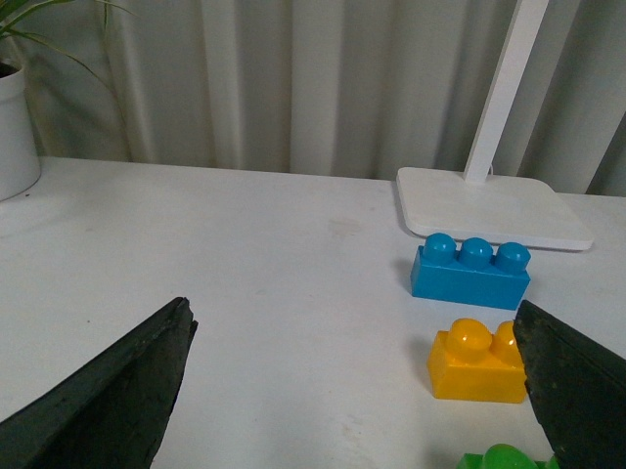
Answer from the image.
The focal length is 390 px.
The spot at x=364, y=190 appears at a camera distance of 55.6 centimeters.
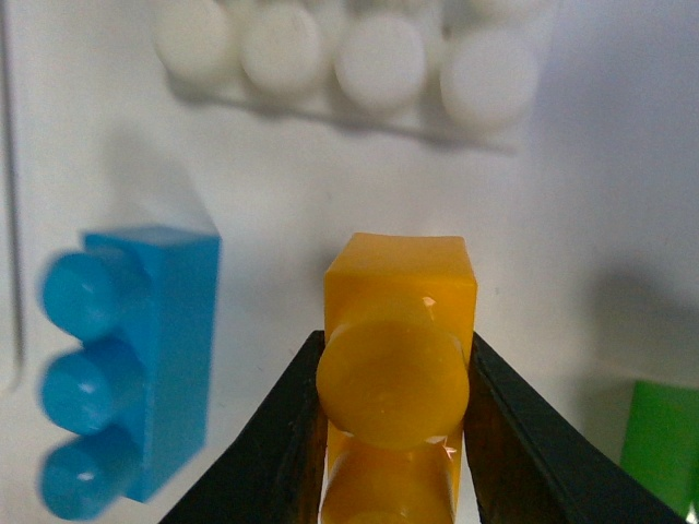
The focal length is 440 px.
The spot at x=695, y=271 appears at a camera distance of 13.4 centimeters.
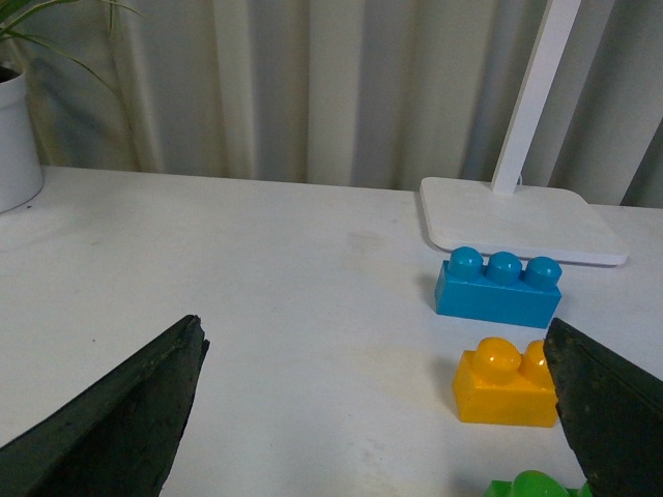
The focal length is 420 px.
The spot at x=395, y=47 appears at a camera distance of 54.2 centimeters.
